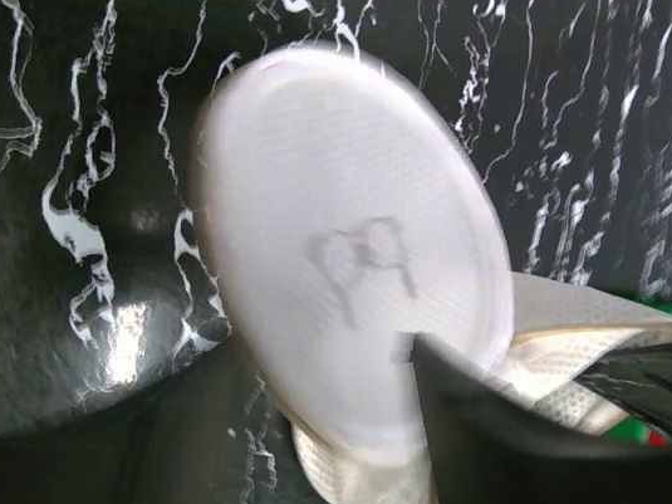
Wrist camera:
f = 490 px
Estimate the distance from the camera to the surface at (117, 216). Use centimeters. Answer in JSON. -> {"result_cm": 21}
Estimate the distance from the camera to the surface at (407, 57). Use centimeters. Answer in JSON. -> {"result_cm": 29}
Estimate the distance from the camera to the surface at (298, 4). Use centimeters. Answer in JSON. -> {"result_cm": 25}
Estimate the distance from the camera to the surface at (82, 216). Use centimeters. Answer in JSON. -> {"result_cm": 20}
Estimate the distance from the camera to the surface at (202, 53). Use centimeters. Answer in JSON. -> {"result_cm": 22}
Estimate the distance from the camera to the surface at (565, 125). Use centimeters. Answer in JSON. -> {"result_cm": 38}
